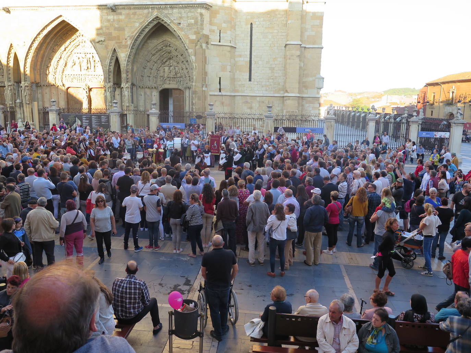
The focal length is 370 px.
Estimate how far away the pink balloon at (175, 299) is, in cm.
446.1
